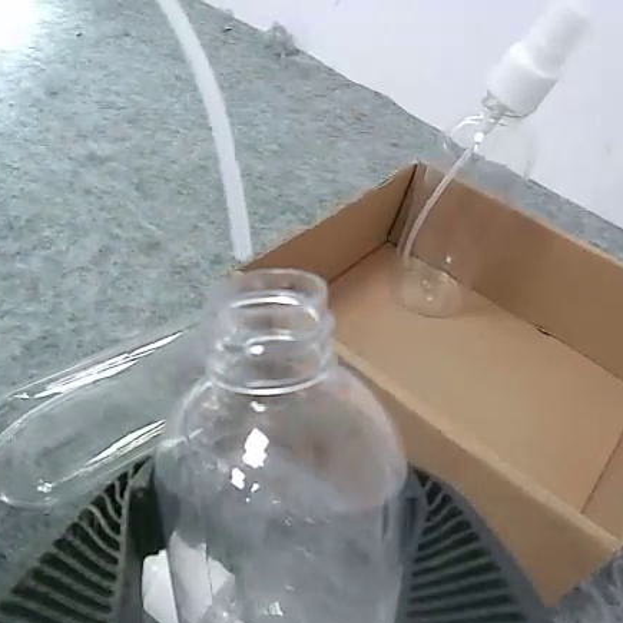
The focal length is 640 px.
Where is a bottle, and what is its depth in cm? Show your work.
Position in the image: (255, 509)
Edge pixels: (157, 486), (407, 472)
Span in the image = √((407 - 157)² + (486 - 472)²) = 250 px
True span ≈ 4.6 cm
Distance from the camera = focal length · true span / span in the image = 640 · 4.6 / 250 = 11.8 cm
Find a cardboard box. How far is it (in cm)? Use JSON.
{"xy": [539, 400], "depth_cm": 32.8}
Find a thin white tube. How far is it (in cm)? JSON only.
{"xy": [224, 135], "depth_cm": 45.4}
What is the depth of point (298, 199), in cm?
42.4
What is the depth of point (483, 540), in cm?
10.1
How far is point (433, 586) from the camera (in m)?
0.094
